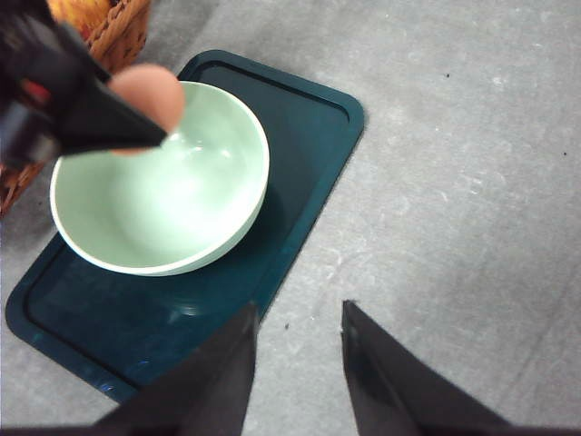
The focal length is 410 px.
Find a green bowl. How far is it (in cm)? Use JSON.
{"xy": [166, 209], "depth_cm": 30.0}
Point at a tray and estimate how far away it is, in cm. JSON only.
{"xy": [118, 329], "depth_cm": 27.2}
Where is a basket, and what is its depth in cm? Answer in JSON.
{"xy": [115, 43], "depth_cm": 32.6}
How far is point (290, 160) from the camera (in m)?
0.316
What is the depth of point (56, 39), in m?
0.178
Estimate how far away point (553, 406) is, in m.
0.240
